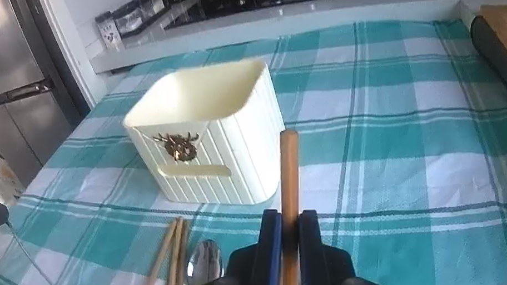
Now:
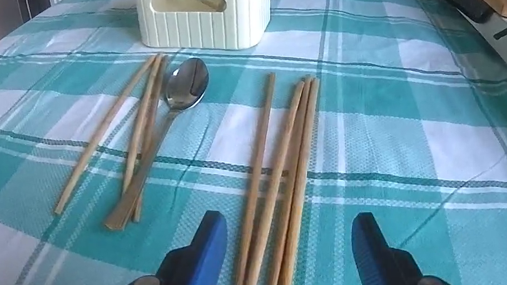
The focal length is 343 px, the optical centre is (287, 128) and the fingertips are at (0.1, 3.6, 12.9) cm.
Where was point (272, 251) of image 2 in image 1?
out of view
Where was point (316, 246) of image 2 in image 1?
out of view
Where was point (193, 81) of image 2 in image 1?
[209, 273]
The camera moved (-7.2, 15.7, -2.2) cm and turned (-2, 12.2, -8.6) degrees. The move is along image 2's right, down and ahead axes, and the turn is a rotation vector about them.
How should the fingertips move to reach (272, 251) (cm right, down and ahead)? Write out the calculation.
Same point in image 1: out of view, so can't triangulate
Depth ≈ 19.2 cm
Right of the camera ≈ -0.9 cm
Down from the camera ≈ 7.2 cm
Offset = (right, down, depth) − fingertips = (-0.9, 7.2, 19.2) − (0.1, 3.6, 12.9) = (-1.0, 3.6, 6.3) cm
Would closing now pinch that exact spot? no
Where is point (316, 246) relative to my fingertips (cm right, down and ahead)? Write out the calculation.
Same point in image 1: out of view, so can't triangulate
Depth ≈ 19.6 cm
Right of the camera ≈ 1.7 cm
Down from the camera ≈ 7.1 cm
Offset = (right, down, depth) − fingertips = (1.7, 7.1, 19.6) − (0.1, 3.6, 12.9) = (1.6, 3.5, 6.7) cm
Would closing now pinch that exact spot? no
